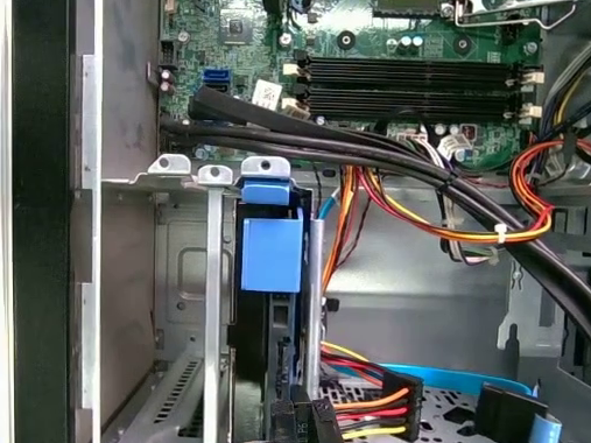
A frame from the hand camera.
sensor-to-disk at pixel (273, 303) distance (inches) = 6.7
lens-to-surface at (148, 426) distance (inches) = 8.2
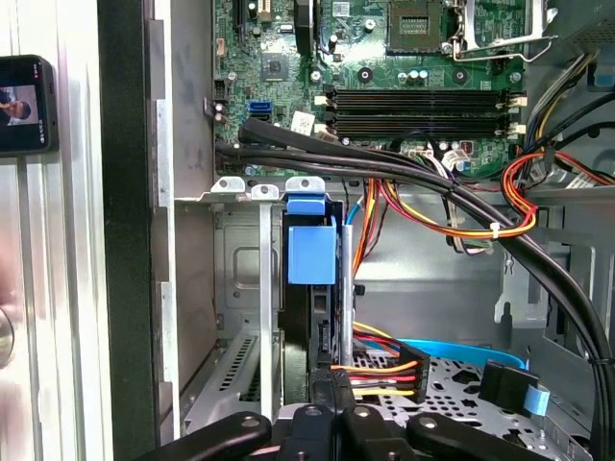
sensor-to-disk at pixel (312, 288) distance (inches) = 6.9
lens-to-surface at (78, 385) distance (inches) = 13.6
